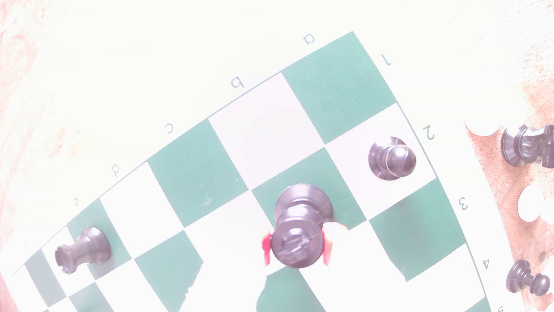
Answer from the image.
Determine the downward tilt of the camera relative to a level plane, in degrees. 83 degrees
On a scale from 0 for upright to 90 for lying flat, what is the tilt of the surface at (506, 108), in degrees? 88 degrees
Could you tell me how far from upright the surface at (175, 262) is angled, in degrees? 90 degrees
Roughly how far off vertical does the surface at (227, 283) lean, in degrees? 90 degrees
